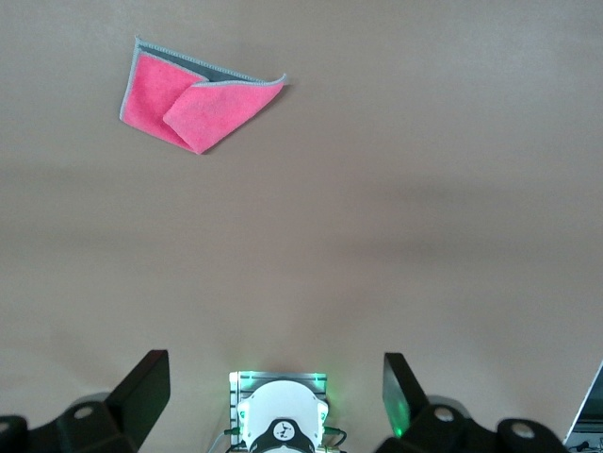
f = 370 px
Which has the larger depth value, the surface at (448, 94) or the surface at (418, 261)? Answer: surface at (418, 261)
How do the surface at (549, 377) and the surface at (448, 205) compare, which is closer to the camera? Answer: surface at (448, 205)
Work out how far the surface at (442, 341) is from the camera's viewpoint. I need it in mm. Roughly is fine. Just the number. Answer: 716
Give me the range from the camera to the surface at (520, 342). I need it in mm. Roughly is fine. Just the number. Answer: 725
